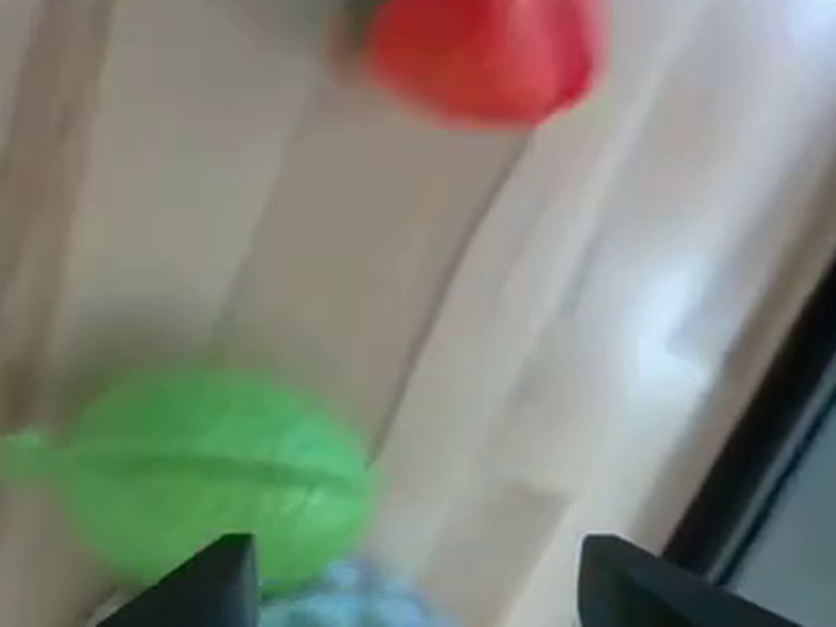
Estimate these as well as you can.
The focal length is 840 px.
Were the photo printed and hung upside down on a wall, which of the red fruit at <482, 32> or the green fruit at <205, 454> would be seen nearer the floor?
The red fruit.
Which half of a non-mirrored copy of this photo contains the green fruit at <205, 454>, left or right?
Left.
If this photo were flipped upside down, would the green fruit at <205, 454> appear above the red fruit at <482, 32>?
Yes.
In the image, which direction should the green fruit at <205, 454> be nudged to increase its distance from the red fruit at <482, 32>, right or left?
Left.
